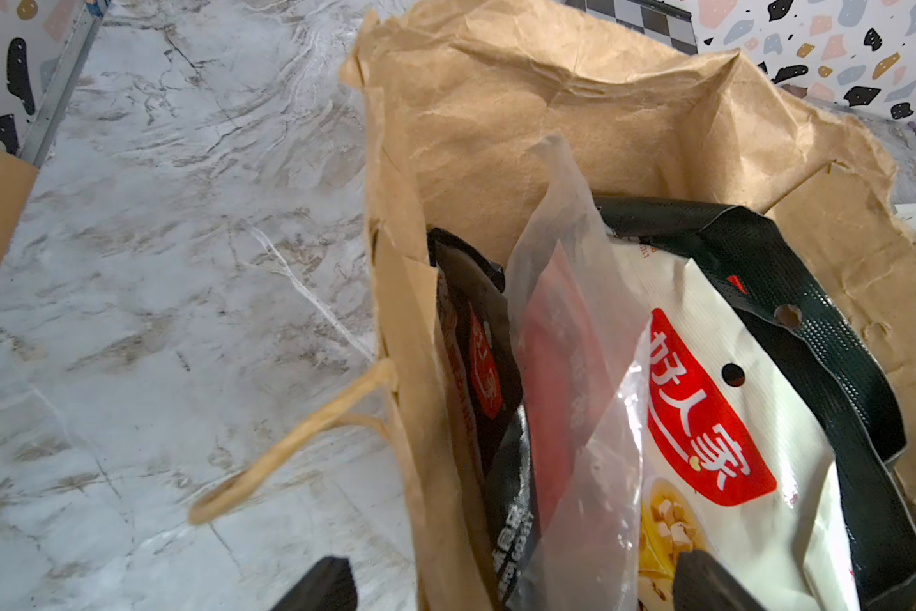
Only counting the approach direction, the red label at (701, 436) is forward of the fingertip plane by 5.3 centimeters.
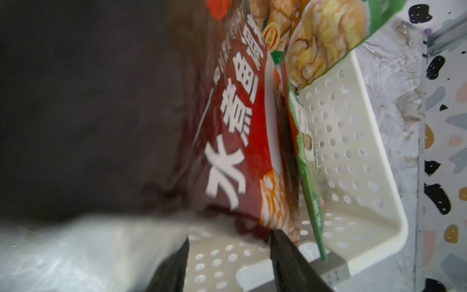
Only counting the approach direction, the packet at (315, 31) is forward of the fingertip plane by 13.5 centimeters.
